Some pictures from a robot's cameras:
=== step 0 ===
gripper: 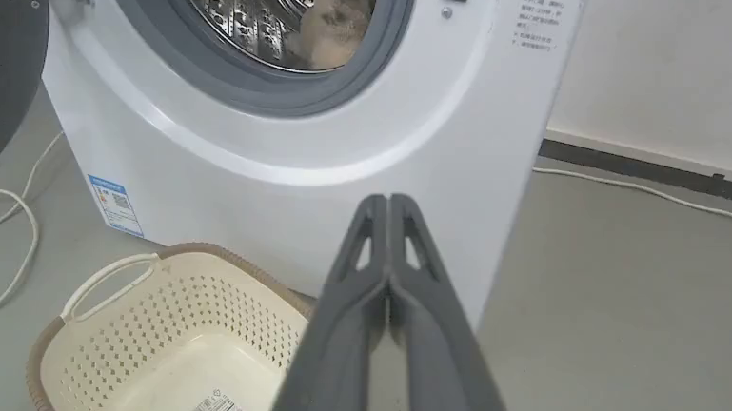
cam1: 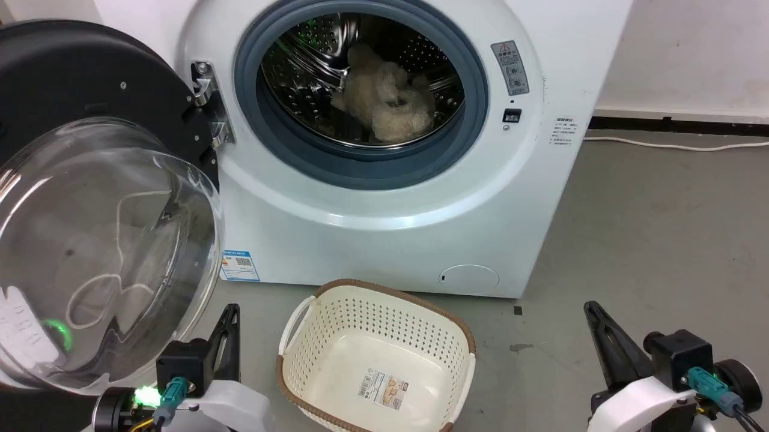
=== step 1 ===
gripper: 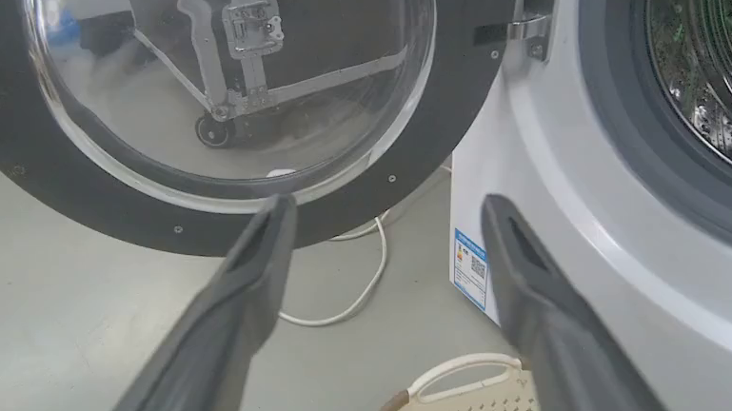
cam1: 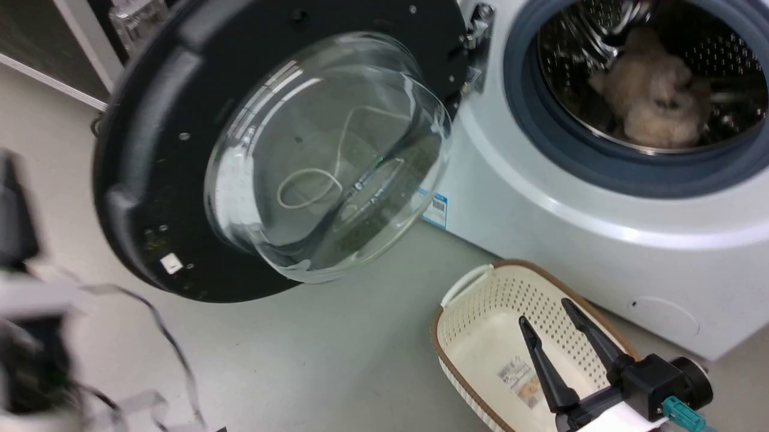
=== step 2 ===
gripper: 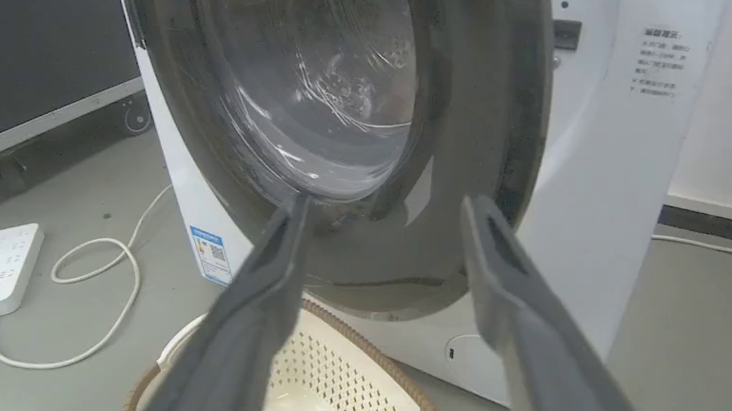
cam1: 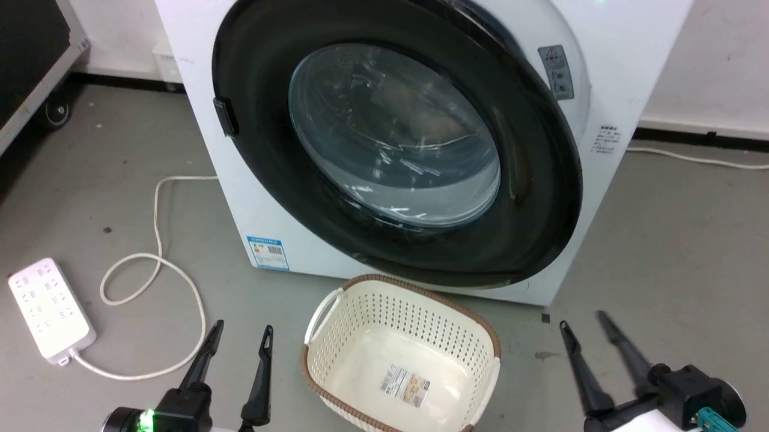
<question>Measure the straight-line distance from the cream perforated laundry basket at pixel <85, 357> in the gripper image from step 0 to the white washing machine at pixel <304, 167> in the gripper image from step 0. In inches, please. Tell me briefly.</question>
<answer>Around 13.0 inches.</answer>
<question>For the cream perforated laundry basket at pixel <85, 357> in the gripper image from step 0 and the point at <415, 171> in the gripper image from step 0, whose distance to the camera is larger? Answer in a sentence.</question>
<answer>The cream perforated laundry basket at pixel <85, 357> in the gripper image from step 0 sits farther back.</answer>
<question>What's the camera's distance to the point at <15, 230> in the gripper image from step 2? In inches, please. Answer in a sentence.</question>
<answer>The point at <15, 230> in the gripper image from step 2 sits about 38.4 inches away.</answer>
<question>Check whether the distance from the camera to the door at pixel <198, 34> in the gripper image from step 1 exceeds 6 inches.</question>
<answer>Yes</answer>
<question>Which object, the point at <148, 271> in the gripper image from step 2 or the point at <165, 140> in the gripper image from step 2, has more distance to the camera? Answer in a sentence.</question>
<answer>The point at <148, 271> in the gripper image from step 2 lies farther out.</answer>
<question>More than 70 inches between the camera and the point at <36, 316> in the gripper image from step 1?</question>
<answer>No</answer>
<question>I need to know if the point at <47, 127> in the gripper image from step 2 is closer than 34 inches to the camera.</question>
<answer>No</answer>
